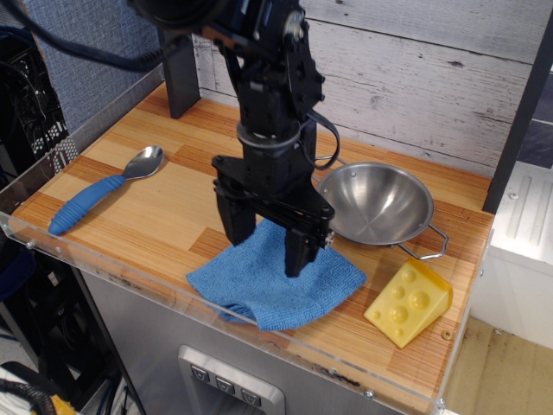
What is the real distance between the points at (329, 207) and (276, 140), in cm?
5.7
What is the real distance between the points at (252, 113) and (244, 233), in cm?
12.2
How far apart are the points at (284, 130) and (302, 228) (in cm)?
6.6
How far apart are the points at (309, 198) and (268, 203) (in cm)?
3.7
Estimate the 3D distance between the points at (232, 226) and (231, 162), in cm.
4.8
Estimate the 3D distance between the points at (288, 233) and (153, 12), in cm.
17.2
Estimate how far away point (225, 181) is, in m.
0.38
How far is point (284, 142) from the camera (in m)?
0.32
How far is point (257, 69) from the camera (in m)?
0.31
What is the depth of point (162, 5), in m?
0.21
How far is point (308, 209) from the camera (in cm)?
33.6
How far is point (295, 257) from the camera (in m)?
0.36
